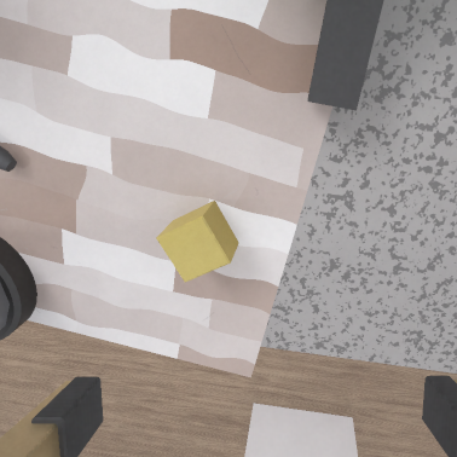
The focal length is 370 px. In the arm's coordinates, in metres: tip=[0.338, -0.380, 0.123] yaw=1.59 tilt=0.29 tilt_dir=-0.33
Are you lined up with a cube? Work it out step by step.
Cube: pixel (198, 242)
Where the gripper would land: (285, 238)
Offset right in the picture ≈ -0.048 m
Offset up in the picture ≈ 0.009 m
Picture right, in the arm's axes = (cos(yaw), sin(yaw)) = (cos(1.59), sin(1.59)) = (-0.019, 1.000)
Picture up, in the arm's axes = (-sin(yaw), cos(yaw)) = (-1.000, -0.019)
Move = offset right * picture right + offset up * picture up = -0.048 * (-0.019, 1.000) + 0.009 * (-1.000, -0.019) = (-0.008, -0.048) m
Goal = tip + move = (0.338, -0.380) + (-0.008, -0.048) = (0.330, -0.428) m
Length of the move = sqrt((-0.008)^2 + (-0.048)^2) = 0.049 m
Lined up (within 0.02 m)? 0.049 >= 0.02, so no
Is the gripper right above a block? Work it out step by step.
Block: pixel (348, 30)
Where the gripper would land: (285, 238)
Offset right in the picture ≈ 0.026 m
Offset up in the picture ≈ 0.112 m
Picture right, in the arm's axes = (cos(yaw), sin(yaw)) = (cos(1.59), sin(1.59)) = (-0.019, 1.000)
Picture up, in the arm's axes = (-sin(yaw), cos(yaw)) = (-1.000, -0.019)
Move = offset right * picture right + offset up * picture up = 0.026 * (-0.019, 1.000) + 0.112 * (-1.000, -0.019) = (-0.112, 0.024) m
Goal = tip + move = (0.338, -0.380) + (-0.112, 0.024) = (0.226, -0.356) m
Length of the move = sqrt((-0.112)^2 + 0.024^2) = 0.115 m
Lined up (within 0.02 m)? 0.115 >= 0.02, so no
